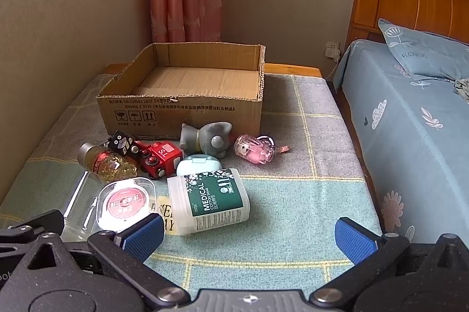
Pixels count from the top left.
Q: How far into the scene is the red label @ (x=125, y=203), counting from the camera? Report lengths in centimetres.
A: 26.6 cm.
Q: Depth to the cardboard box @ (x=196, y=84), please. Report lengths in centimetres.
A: 51.0 cm.
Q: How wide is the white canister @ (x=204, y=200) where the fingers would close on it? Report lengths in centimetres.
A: 8.2 cm.
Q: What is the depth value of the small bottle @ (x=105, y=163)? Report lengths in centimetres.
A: 30.7 cm.
